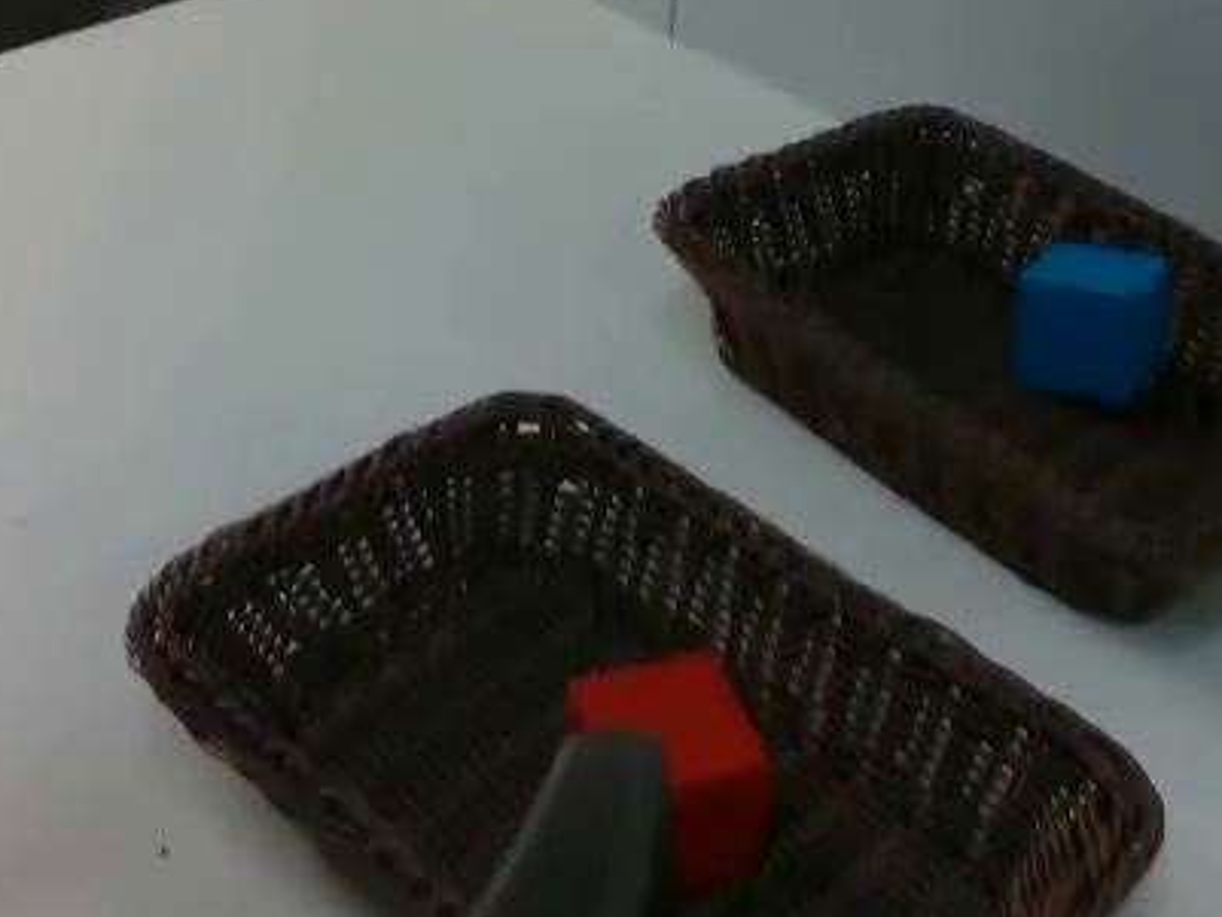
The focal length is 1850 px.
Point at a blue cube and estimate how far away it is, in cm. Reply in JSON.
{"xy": [1092, 306], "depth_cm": 75.7}
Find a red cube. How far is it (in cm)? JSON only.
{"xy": [678, 702], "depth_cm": 56.9}
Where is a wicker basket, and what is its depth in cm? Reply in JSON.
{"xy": [854, 254], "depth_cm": 86.8}
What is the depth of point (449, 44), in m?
1.07
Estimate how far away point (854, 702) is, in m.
0.61
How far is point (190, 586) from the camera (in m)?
0.60
